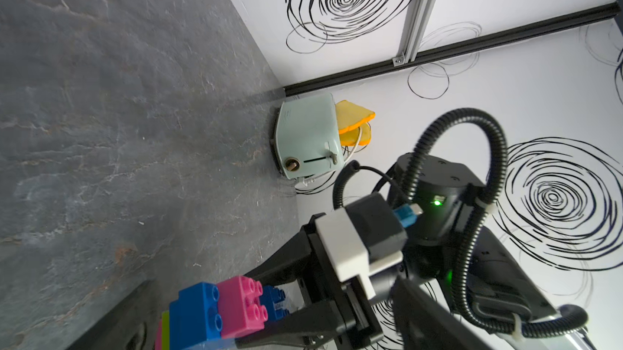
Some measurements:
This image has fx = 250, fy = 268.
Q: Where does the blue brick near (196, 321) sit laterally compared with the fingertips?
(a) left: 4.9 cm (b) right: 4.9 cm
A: (a) left: 4.9 cm
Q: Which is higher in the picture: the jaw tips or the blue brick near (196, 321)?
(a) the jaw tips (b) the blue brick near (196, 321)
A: (a) the jaw tips
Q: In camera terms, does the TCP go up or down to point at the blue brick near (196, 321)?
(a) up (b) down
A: (b) down
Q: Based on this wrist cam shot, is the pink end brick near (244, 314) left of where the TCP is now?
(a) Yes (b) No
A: (a) Yes
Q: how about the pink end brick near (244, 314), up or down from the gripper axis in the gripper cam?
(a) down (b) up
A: (a) down
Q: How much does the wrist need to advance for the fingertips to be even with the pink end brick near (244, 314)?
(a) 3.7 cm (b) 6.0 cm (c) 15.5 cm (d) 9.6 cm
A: (a) 3.7 cm
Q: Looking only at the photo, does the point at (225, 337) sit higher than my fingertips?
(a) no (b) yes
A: (a) no
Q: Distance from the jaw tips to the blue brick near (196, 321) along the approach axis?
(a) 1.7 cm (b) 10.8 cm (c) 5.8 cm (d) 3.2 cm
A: (d) 3.2 cm
